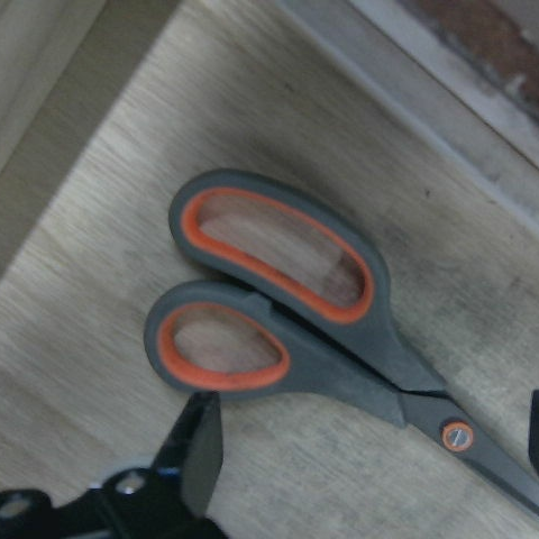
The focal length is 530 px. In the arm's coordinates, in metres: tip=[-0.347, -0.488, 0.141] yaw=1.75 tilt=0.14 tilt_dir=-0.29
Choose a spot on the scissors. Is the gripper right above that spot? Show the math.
Scissors: pixel (357, 368)
Spot straight below the gripper: (376, 373)
Gap right in the image: about -0.006 m
Gap up in the image: about 0.001 m
Image right, in the arm's axes = (cos(yaw), sin(yaw)) = (cos(1.75), sin(1.75)) = (-0.178, 0.984)
Image up, in the arm's axes = (-sin(yaw), cos(yaw)) = (-0.984, -0.178)
Move = gap right * image right + gap up * image up = -0.006 * (-0.178, 0.984) + 0.001 * (-0.984, -0.178) = (0.000, -0.006) m
Target = tip + move = (-0.347, -0.488) + (0.000, -0.006) = (-0.347, -0.494) m
Distance to move = sqrt(0.000^2 + (-0.006)^2) = 0.006 m
Lined up (within 0.02 m)? 0.006 < 0.02, so yes
